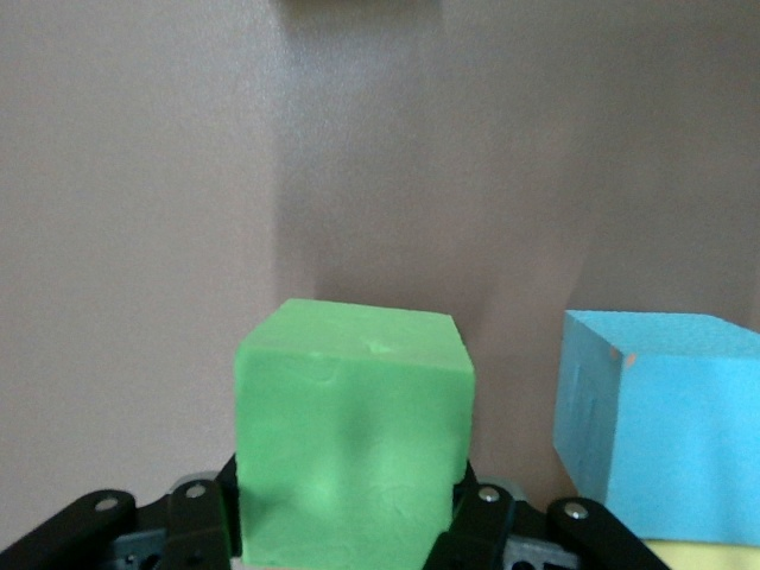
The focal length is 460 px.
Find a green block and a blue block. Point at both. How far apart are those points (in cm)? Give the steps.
Green block: pixel (354, 394), depth ≈ 11.4 cm
Blue block: pixel (658, 415), depth ≈ 13.8 cm
Gap in the image plane ≈ 9.1 cm
Depth gap = 13.8 − 11.4 = 2.4 cm
Distance = √(gap in the image plane² + depth gap²) = √(9.1² + 2.4²) = 9.4 cm
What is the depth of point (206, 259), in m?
0.189
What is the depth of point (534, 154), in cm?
18.0
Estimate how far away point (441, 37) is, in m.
0.173
